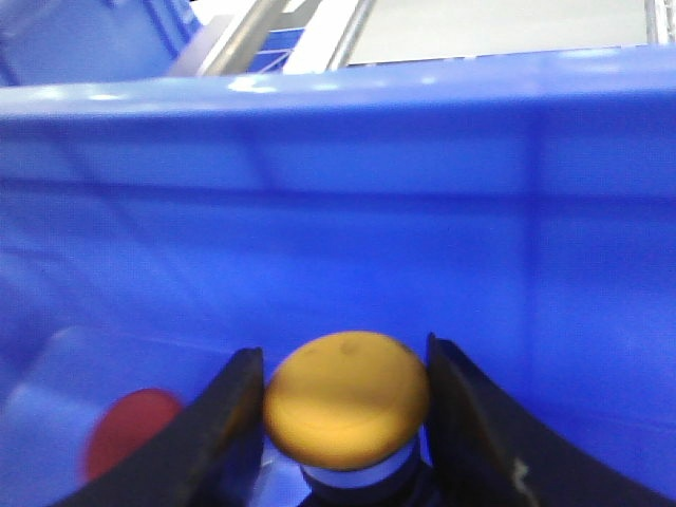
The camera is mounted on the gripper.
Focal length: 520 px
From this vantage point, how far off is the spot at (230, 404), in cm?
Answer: 9
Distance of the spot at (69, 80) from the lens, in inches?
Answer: 15
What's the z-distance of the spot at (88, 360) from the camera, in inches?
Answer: 12
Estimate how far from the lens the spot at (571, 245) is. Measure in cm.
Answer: 14
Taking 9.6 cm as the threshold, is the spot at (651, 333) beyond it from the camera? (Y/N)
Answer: Y.
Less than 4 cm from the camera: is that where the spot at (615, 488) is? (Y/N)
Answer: N.
